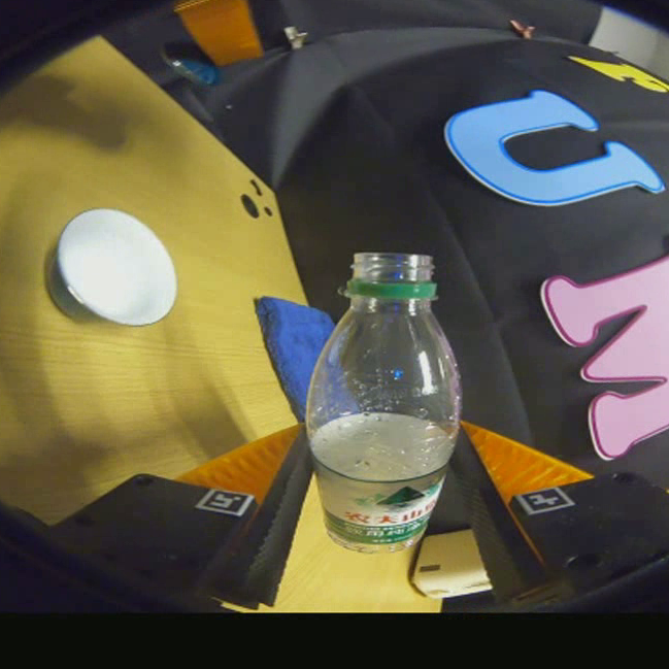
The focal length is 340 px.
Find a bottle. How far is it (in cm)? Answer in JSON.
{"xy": [382, 392], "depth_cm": 11.4}
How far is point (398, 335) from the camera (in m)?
0.118
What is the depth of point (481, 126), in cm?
55.2
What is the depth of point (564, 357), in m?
0.496
